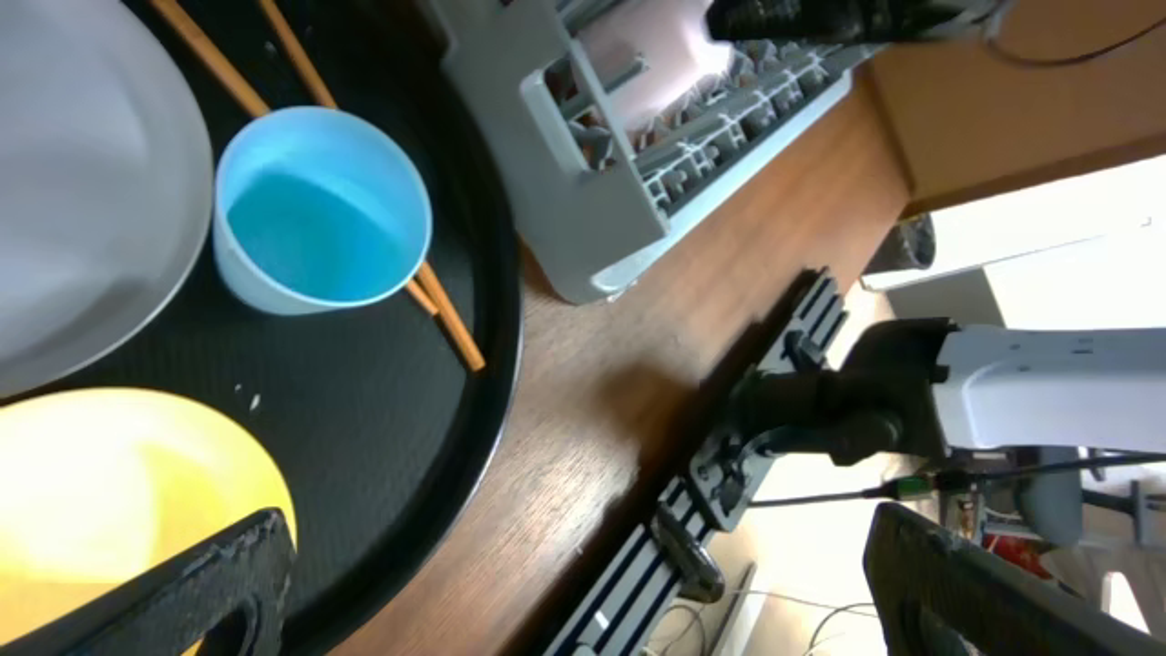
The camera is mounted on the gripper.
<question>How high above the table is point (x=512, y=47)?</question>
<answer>~61 millimeters</answer>
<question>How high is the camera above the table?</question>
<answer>~305 millimeters</answer>
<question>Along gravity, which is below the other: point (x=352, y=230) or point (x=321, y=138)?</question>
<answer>point (x=352, y=230)</answer>
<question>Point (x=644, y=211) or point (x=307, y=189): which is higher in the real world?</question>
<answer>point (x=644, y=211)</answer>
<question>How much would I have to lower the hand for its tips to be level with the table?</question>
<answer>~229 millimeters</answer>
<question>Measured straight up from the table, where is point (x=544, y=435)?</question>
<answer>~0 millimeters</answer>
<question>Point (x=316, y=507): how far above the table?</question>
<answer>~0 millimeters</answer>
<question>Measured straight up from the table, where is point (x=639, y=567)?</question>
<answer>~21 millimeters</answer>
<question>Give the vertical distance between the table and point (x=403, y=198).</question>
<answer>~71 millimeters</answer>
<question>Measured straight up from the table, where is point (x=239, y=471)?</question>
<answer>~27 millimeters</answer>
